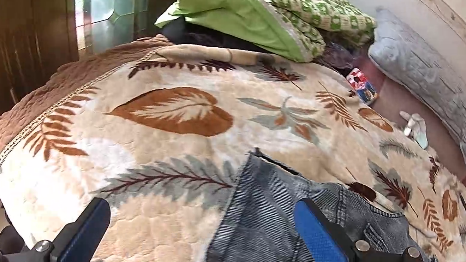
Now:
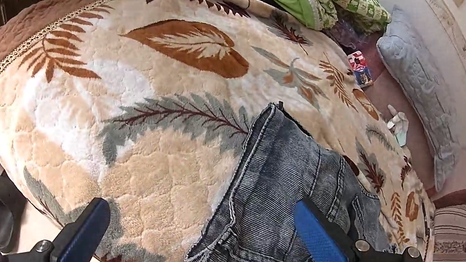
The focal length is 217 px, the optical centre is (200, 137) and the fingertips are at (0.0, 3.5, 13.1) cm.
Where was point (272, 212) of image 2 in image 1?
out of view
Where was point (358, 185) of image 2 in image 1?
[371, 210]
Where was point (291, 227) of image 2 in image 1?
out of view
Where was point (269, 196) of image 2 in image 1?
[249, 246]
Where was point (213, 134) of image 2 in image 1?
[194, 193]
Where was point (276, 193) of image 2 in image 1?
[257, 242]
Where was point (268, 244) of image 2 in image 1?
out of view
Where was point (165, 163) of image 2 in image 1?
[147, 226]
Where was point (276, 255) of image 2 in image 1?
out of view
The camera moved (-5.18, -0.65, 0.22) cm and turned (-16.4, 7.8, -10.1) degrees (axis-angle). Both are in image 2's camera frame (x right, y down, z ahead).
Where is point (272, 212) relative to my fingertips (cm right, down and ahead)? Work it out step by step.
In image 1: out of view, so can't triangulate
Depth by eye ≈ 16.1 cm
Right of the camera ≈ 5.8 cm
Down from the camera ≈ 6.0 cm
Offset = (right, down, depth) − fingertips = (5.8, 6.0, 16.1) − (0.0, 3.5, 13.1) = (5.8, 2.5, 3.0) cm
Between the fingers? no
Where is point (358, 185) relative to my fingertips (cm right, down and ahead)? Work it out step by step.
In image 1: (371, 210)
Lens distortion: too large to triangulate
Depth by eye ≈ 21.4 cm
Right of the camera ≈ 19.7 cm
Down from the camera ≈ 5.9 cm
Offset = (right, down, depth) − fingertips = (19.7, 5.9, 21.4) − (0.0, 3.5, 13.1) = (19.7, 2.4, 8.3) cm
Between the fingers? no
